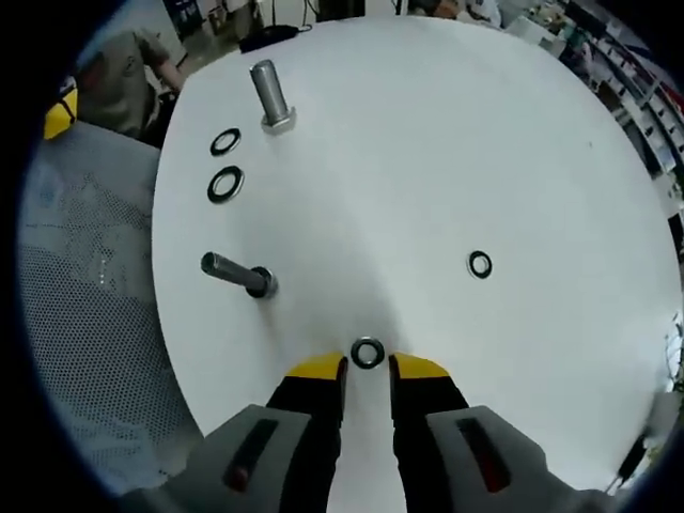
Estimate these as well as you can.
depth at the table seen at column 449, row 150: 6.6 inches
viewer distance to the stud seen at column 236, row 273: 3.7 inches
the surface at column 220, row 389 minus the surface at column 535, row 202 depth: -1.5 inches
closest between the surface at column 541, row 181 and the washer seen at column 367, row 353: the washer seen at column 367, row 353
